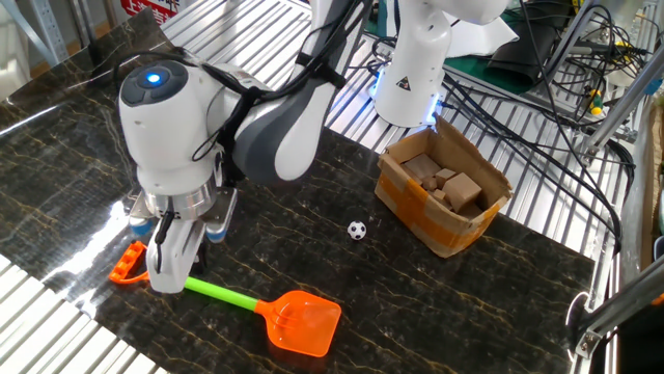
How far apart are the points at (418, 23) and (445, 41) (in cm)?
7.0
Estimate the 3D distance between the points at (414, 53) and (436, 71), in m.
0.073
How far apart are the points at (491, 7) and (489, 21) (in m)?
0.035
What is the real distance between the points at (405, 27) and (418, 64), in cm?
8.3
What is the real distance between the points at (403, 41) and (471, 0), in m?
0.186
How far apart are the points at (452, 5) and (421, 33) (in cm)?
10.1
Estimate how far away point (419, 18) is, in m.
0.936
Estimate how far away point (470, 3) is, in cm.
83.6
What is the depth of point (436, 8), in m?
0.965
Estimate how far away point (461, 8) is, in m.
0.854
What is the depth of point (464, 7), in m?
0.849
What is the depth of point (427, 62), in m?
0.989
